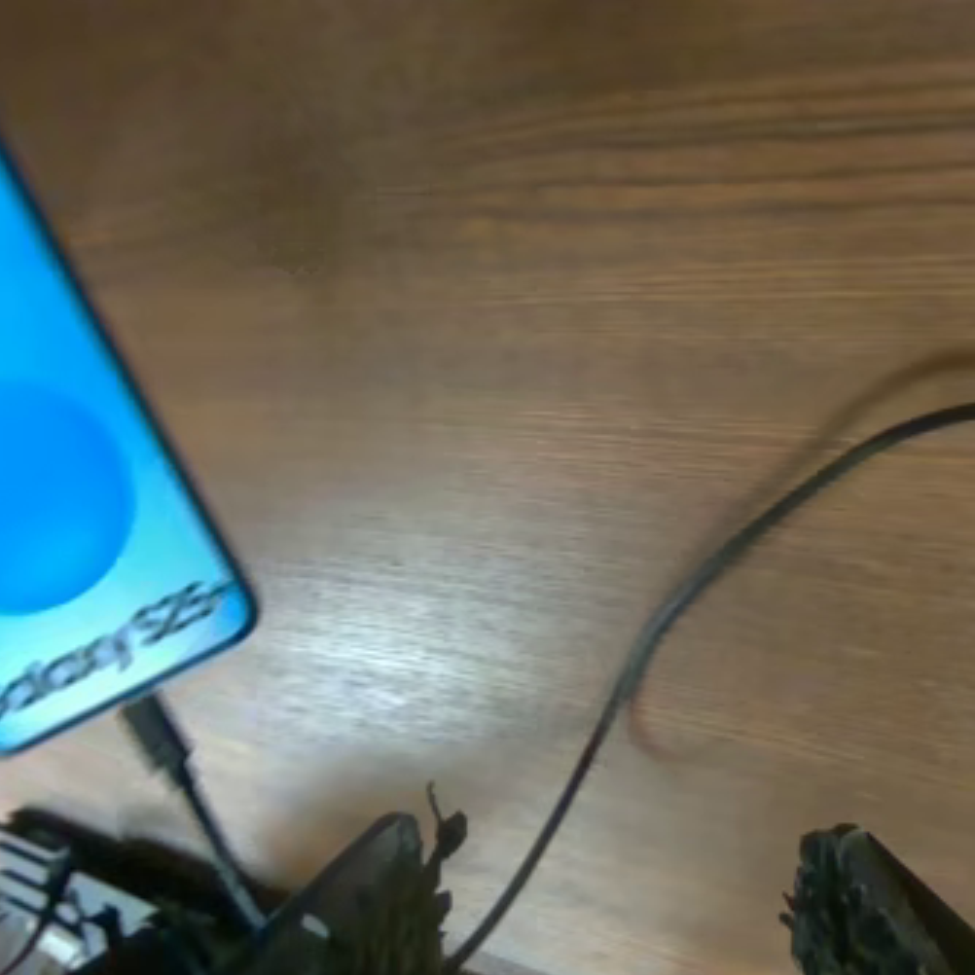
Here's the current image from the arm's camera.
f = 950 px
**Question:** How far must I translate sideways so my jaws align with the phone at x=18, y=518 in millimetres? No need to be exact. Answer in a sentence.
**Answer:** The sideways correction needed to align the end effector with the phone at x=18, y=518 is 141 millimeters left.

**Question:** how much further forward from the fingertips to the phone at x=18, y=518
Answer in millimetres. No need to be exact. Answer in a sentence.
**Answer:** Projected onto the approach axis, the distance from the fingertips to the phone at x=18, y=518 comes to 127 millimeters.

